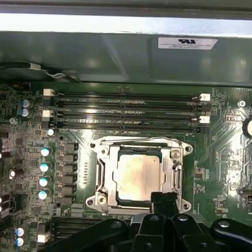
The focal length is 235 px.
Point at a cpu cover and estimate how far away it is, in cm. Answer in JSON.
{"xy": [137, 144], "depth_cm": 22.9}
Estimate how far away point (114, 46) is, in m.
0.135
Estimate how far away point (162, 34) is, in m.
0.087
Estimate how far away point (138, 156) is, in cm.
22.3
